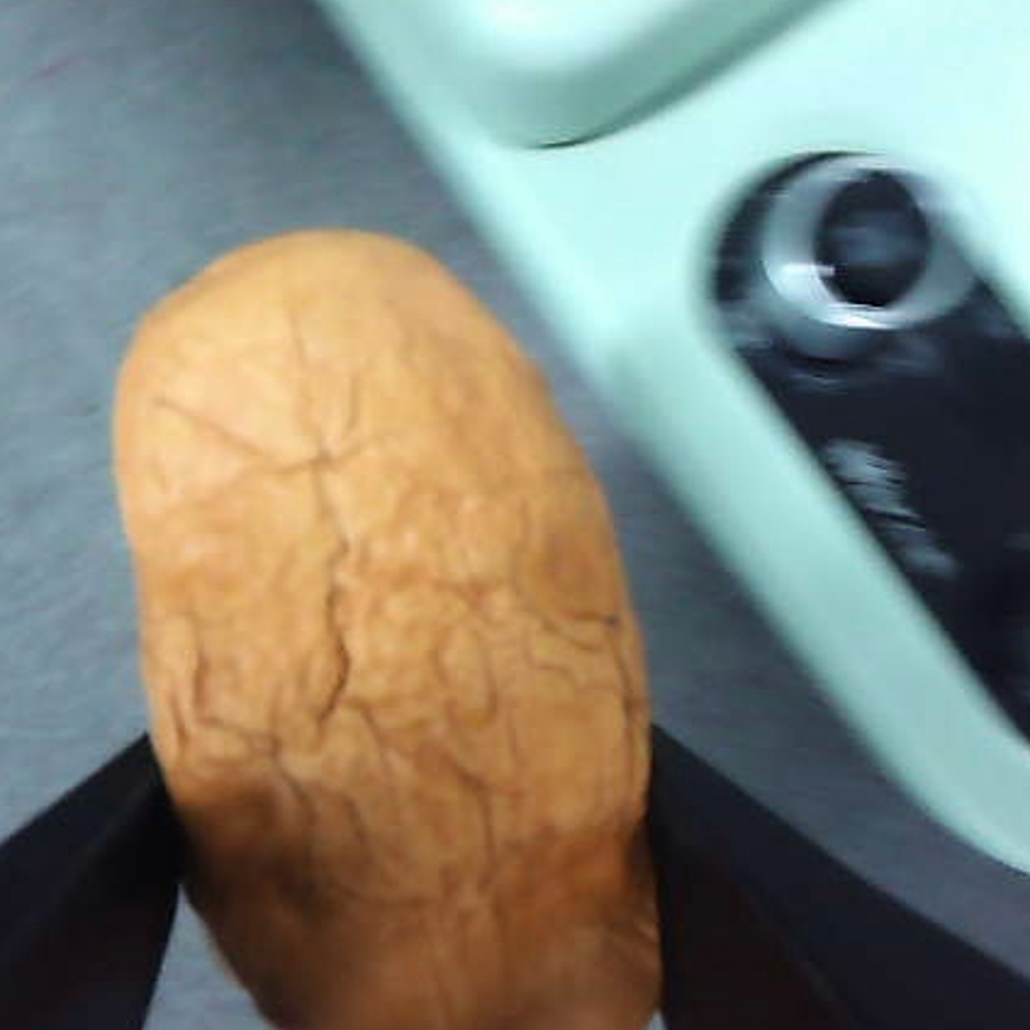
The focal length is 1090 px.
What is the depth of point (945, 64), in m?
0.221
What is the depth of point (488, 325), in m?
0.111
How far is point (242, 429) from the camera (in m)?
0.099
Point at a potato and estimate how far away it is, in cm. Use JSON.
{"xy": [393, 670], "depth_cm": 9.3}
